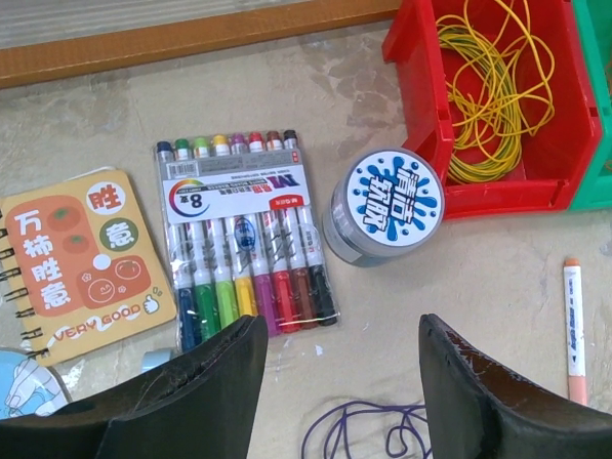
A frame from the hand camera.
### Compute the distance between the fingertips and the orange spiral notebook near <66, 235>.
About 8.4 in.

### how far do I still have to push forward to be even with the red bin near <537, 189>
About 6.5 in.

### Should the jaws be shifted right to match up with the red bin near <537, 189>?
Yes.

